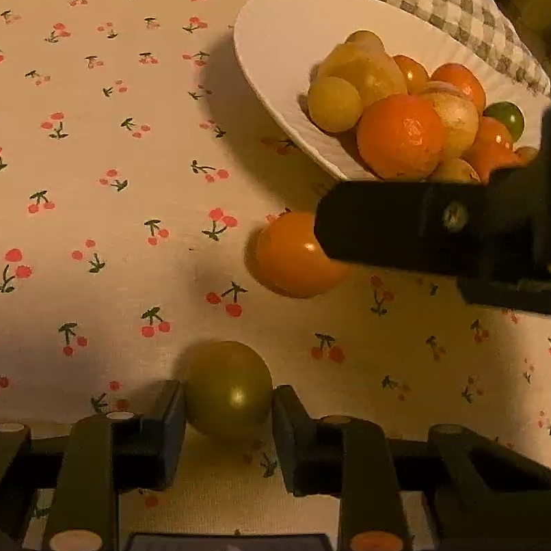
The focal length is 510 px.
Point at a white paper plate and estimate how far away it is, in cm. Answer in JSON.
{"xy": [286, 28], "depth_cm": 25.2}
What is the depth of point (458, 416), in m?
0.193
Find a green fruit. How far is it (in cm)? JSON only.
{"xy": [502, 111], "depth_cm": 25.2}
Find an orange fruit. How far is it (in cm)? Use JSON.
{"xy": [400, 132], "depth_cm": 20.5}
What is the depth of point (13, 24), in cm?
24.1
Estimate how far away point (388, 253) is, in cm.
9.0
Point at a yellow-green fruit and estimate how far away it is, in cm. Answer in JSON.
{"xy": [229, 383], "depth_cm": 14.6}
